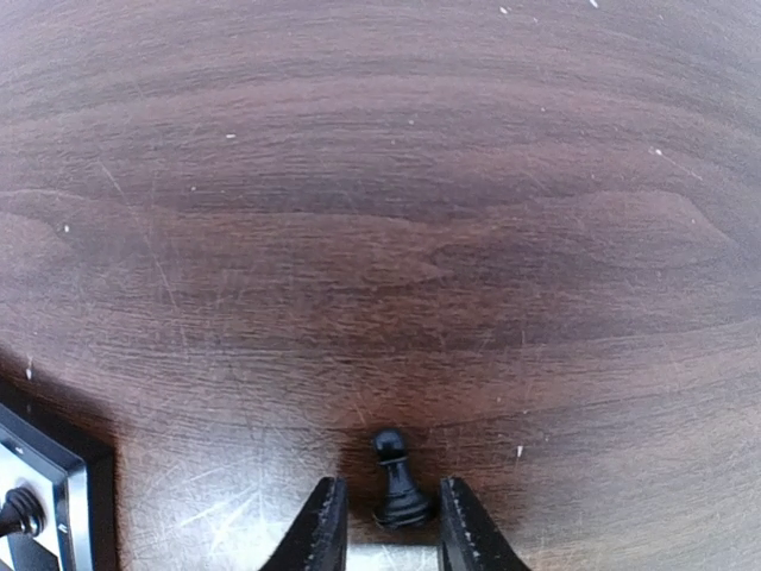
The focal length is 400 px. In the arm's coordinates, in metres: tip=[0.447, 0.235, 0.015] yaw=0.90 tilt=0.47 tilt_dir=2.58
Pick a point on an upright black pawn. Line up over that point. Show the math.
Upright black pawn: pixel (396, 482)
Where the gripper would land: (392, 497)
Gap right in the image ≈ 0.001 m
Gap up in the image ≈ 0.005 m
Image right, in the arm's axes = (cos(yaw), sin(yaw)) = (cos(0.90), sin(0.90)) = (0.622, 0.783)
Image up, in the arm's axes = (-sin(yaw), cos(yaw)) = (-0.783, 0.622)
Move = gap right × image right + gap up × image up = 0.001 × (0.622, 0.783) + 0.005 × (-0.783, 0.622) = (-0.003, 0.004) m
Target = tip + move = (0.447, 0.235) + (-0.003, 0.004) = (0.444, 0.239) m
Length of the move = √((-0.003)² + 0.004²) = 0.005 m
Lined up before moving (within 0.02 m)? 0.005 < 0.02, so yes
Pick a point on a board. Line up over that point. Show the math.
Board: pixel (54, 458)
Where the gripper would land: (392, 497)
Gap right in the image ≈ -0.098 m
Gap up in the image ≈ 0.005 m
Image right, in the arm's axes = (cos(yaw), sin(yaw)) = (cos(0.90), sin(0.90)) = (0.622, 0.783)
Image up, in the arm's axes = (-sin(yaw), cos(yaw)) = (-0.783, 0.622)
Move = gap right × image right + gap up × image up = -0.098 × (0.622, 0.783) + 0.005 × (-0.783, 0.622) = (-0.065, -0.074) m
Target = tip + move = (0.447, 0.235) + (-0.065, -0.074) = (0.382, 0.161) m
Length of the move = √((-0.065)² + (-0.074)²) = 0.098 m
Lined up before moving (within 0.02 m)? 0.098 ≥ 0.02, so no
